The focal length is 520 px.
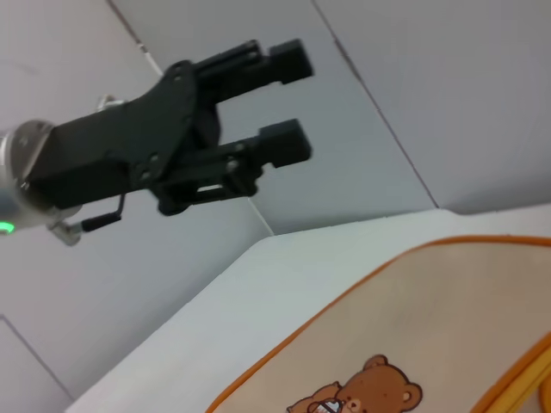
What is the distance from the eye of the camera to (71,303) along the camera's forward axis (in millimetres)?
776

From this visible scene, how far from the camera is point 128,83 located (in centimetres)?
85.8

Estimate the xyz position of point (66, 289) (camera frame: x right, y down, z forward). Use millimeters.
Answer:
(-316, 121, 775)

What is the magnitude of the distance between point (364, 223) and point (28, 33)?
57.4 centimetres

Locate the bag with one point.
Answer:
(413,336)

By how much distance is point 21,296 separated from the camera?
74.3 centimetres

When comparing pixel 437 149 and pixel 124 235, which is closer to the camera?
pixel 437 149

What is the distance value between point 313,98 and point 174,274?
1.277 feet

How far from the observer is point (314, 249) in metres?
0.697

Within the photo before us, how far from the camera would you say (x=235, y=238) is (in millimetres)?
921

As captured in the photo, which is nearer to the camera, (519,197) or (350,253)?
(519,197)

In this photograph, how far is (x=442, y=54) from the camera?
48.2cm

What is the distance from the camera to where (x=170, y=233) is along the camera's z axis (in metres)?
0.865

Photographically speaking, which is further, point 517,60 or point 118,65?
point 118,65

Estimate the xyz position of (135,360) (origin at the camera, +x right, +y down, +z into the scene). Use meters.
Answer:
(-0.201, 0.210, 0.722)

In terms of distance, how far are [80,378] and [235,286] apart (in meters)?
0.265

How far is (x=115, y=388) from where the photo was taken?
0.668 m

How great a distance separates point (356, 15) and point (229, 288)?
42.1cm
